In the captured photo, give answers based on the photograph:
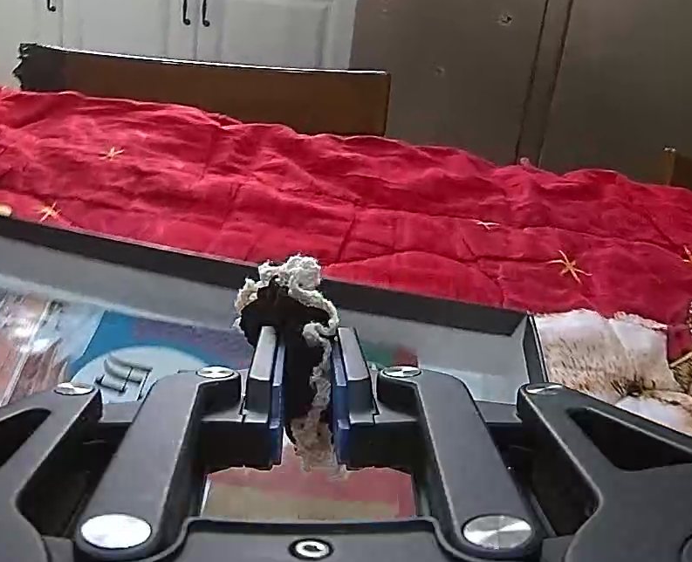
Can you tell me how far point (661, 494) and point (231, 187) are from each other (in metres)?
0.41

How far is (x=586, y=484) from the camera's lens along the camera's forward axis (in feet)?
0.22

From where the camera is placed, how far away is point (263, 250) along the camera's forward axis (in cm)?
39.9

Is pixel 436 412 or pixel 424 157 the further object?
pixel 424 157

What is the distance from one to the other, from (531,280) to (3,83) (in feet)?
6.58

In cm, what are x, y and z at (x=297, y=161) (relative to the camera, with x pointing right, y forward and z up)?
(-3.9, 51.3, 9.6)

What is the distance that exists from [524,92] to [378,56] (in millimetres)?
321

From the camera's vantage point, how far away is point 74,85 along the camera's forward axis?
71.7 centimetres

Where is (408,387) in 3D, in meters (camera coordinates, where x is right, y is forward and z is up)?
(0.010, 0.100, -0.017)

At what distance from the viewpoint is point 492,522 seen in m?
0.06

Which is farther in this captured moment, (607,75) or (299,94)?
(607,75)

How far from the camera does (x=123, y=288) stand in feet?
1.05

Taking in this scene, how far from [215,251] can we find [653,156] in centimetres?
124.3

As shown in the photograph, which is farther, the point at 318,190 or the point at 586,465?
the point at 318,190

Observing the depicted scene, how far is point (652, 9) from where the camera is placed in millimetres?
1173

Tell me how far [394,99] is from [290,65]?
464 mm

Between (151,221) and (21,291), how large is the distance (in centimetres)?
11.5

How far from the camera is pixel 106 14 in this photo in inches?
66.09

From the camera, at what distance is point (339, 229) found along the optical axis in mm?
428

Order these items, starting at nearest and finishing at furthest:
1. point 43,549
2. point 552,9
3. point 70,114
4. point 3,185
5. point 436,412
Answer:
point 43,549
point 436,412
point 3,185
point 70,114
point 552,9

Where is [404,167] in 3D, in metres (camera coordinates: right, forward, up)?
(0.047, 0.515, 0.090)

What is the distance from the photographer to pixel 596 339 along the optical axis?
349mm

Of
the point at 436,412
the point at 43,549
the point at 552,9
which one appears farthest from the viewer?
the point at 552,9
